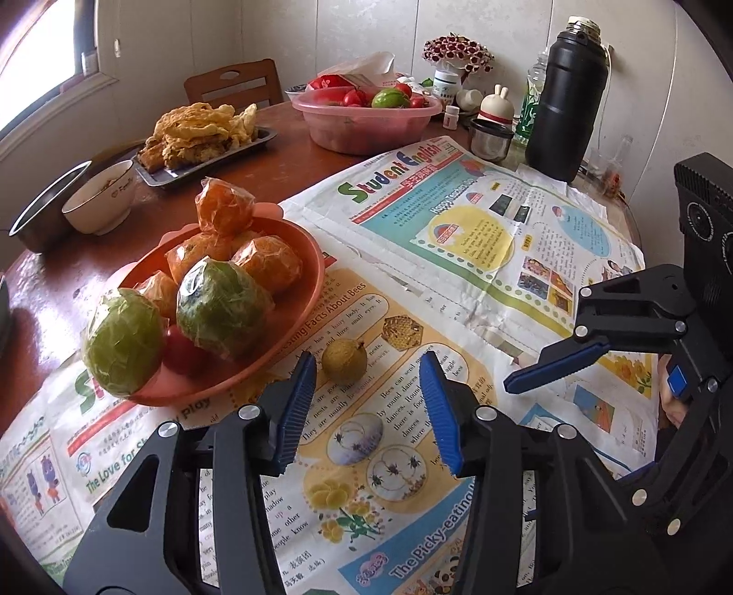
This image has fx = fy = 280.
[request] What's the z-distance of the spot at pixel <270, 463> from the camera?
A: 1.6 inches
B: 1.0 inches
C: 2.5 inches
[reply] C
[request] From the camera's viewpoint, is the spot at pixel <516, 124> closer in than the spot at pixel <255, 179>?
A: Yes
B: No
[reply] B
[request] Quick one: the spot at pixel <358, 345> or the spot at pixel <241, 199>, which is farther out from the camera?
A: the spot at pixel <358, 345>
B: the spot at pixel <241, 199>
[reply] B
[request] Which is farther away in this picture, the spot at pixel <263, 244> or the spot at pixel <272, 185>?
A: the spot at pixel <272, 185>
B: the spot at pixel <263, 244>
[reply] A
[request] Using depth, how far is the spot at pixel <255, 179> from the spot at pixel <263, 244>?
A: 4.9 inches
B: 11.2 inches
C: 16.9 inches
D: 7.4 inches
[reply] D
